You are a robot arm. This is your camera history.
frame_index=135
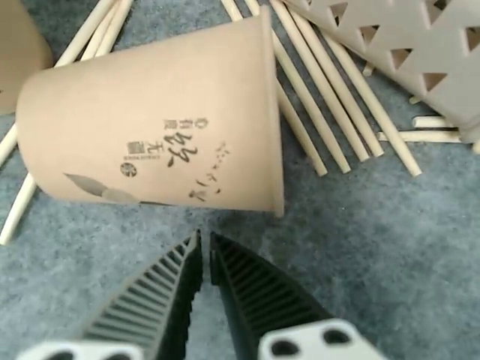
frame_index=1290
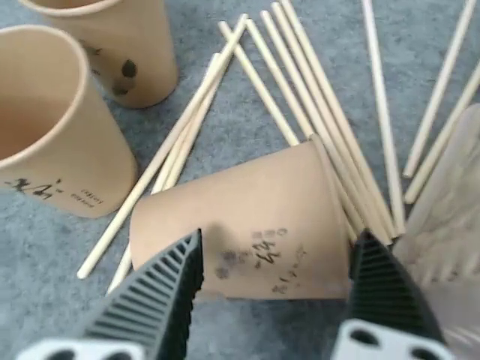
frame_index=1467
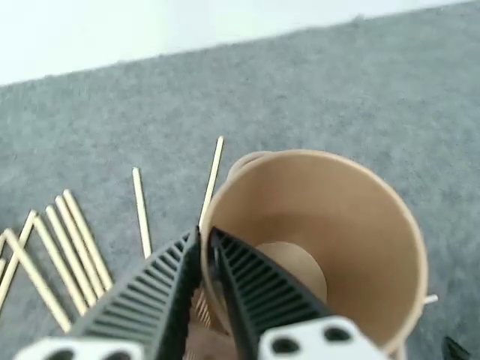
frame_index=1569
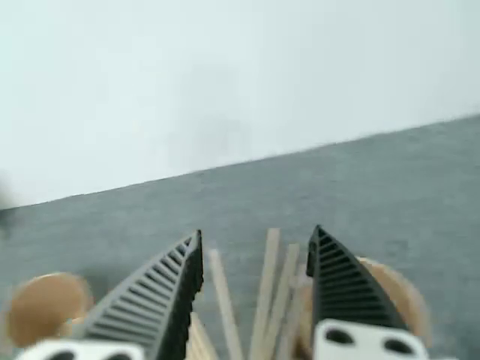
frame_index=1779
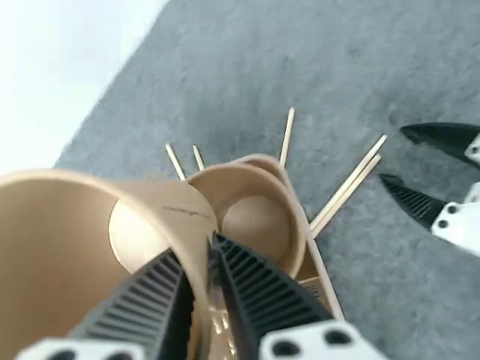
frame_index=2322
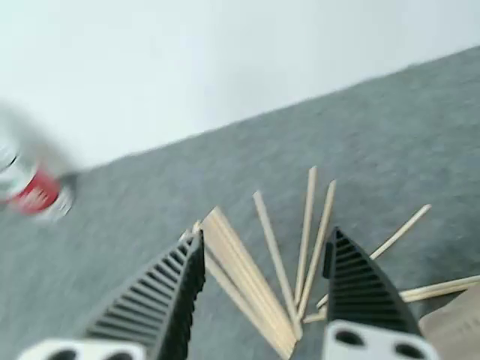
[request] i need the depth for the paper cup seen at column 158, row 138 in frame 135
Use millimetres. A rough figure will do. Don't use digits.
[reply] One hundred ten millimetres
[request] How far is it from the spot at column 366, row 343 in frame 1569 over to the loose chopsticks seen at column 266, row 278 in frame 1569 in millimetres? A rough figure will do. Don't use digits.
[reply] Three hundred thirty-five millimetres
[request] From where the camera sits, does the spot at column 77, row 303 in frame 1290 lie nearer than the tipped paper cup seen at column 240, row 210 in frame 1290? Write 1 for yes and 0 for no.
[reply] 0
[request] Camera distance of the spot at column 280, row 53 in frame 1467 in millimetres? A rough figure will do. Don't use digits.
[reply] Two hundred ninety-six millimetres
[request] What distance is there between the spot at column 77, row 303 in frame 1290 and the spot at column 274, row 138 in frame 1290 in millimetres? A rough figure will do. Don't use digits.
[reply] One hundred forty-three millimetres
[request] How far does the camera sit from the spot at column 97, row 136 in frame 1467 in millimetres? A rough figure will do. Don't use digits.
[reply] Two hundred fifty-four millimetres
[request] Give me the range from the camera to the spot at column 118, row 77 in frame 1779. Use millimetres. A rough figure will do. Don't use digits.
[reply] Four hundred thirty-four millimetres
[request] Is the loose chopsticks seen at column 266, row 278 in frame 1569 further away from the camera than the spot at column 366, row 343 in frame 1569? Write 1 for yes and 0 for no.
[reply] 1
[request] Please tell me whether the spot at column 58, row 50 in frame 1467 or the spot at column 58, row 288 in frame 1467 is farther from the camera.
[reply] The spot at column 58, row 50 in frame 1467
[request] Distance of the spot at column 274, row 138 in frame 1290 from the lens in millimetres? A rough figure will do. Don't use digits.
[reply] Two hundred seven millimetres
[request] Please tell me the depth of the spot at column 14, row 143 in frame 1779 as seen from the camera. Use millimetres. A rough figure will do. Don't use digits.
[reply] Three hundred eighty-five millimetres
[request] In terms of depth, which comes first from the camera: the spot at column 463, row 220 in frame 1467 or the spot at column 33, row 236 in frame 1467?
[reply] The spot at column 33, row 236 in frame 1467
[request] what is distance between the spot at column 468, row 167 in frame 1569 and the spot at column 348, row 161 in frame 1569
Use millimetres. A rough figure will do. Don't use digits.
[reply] One hundred seventy-six millimetres
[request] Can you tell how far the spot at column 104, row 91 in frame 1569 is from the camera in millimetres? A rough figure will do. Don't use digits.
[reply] Three hundred ninety-eight millimetres
